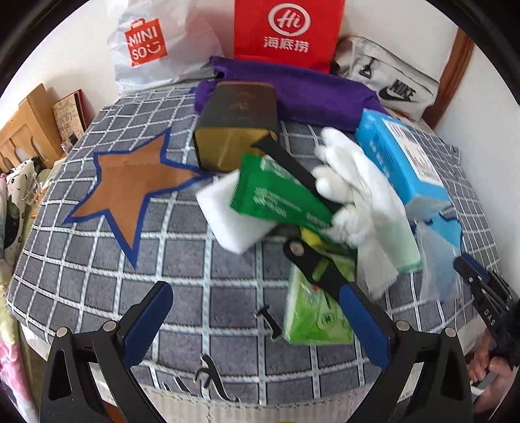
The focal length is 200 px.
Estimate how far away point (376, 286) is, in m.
0.14
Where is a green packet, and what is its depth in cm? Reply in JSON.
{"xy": [268, 193], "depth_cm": 13.3}
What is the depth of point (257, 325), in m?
0.14
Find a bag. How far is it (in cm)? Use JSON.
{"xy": [363, 69], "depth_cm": 32.0}
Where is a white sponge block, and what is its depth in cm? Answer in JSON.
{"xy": [237, 232], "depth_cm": 14.0}
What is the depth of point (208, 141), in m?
0.17
